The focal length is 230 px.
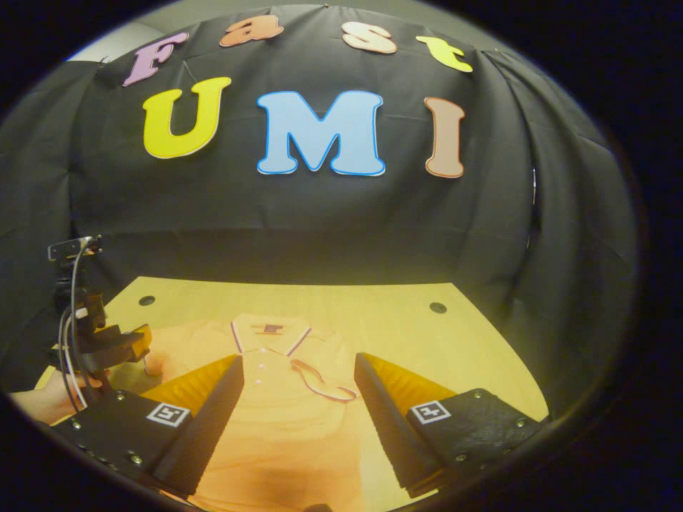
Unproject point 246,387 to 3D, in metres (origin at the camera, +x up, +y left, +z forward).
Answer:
(-0.259, 0.151, 0.302)

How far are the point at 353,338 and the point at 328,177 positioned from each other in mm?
468

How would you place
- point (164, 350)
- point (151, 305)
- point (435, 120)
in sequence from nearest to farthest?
point (164, 350) → point (151, 305) → point (435, 120)

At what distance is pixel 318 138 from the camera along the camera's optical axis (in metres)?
0.541

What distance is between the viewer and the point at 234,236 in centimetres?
61.1

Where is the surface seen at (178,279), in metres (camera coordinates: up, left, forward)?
(-0.086, 0.518, 0.588)

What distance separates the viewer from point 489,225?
0.651 meters

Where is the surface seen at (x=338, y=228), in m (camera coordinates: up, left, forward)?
(0.088, 0.008, 0.645)

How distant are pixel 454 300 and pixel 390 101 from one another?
27.28 inches

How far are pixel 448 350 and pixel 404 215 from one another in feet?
1.434

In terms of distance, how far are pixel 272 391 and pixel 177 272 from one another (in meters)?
0.573

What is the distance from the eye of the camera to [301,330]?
0.462 metres

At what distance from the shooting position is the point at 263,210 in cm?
59.9

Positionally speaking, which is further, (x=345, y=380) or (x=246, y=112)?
(x=246, y=112)

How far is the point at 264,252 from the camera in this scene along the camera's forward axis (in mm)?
641

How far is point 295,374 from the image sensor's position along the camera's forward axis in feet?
1.156

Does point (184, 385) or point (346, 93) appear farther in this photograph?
point (346, 93)

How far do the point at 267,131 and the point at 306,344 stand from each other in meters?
0.615

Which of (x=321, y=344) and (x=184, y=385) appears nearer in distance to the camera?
(x=184, y=385)

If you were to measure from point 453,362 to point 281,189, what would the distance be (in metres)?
0.652

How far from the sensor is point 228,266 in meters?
0.638

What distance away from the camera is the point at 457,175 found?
0.609 meters

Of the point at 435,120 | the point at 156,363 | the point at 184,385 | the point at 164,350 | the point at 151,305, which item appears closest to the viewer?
the point at 184,385
